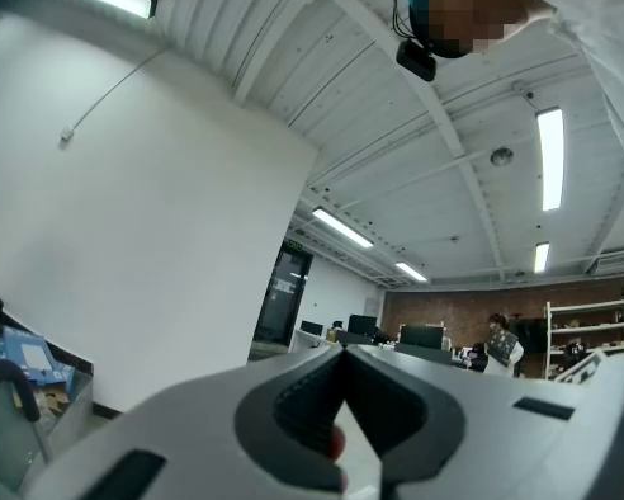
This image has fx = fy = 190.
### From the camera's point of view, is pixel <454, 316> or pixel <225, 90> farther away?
pixel <454, 316>

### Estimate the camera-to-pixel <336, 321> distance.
around 15.3 ft

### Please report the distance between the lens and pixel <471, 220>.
around 7.2 ft

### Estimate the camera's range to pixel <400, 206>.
around 8.3 ft

